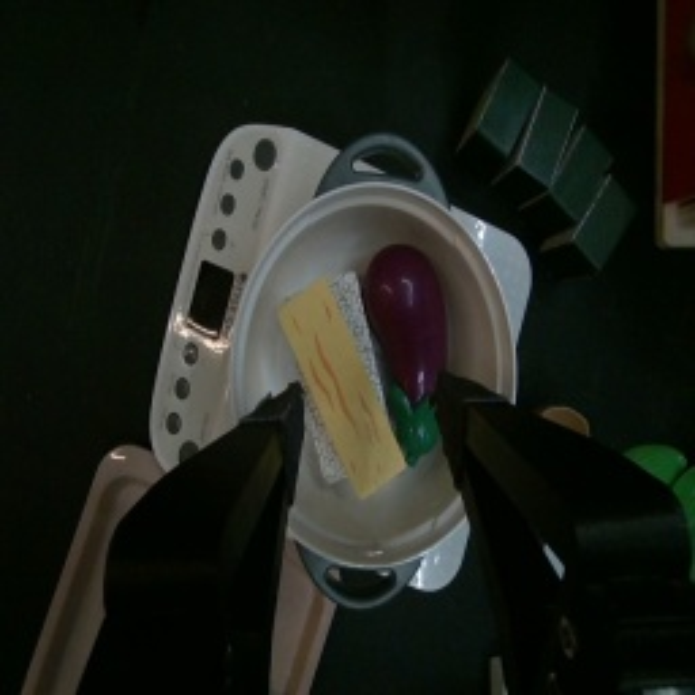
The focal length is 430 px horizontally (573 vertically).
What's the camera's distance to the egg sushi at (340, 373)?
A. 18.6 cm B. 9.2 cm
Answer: A
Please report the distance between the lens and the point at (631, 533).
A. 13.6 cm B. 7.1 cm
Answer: B
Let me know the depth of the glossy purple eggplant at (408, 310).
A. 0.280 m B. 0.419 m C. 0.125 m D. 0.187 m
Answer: D
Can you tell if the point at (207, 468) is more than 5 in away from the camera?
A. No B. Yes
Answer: A
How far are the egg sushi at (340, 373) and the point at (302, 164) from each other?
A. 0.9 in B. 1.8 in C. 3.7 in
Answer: C
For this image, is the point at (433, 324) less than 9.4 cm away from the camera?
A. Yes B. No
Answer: B
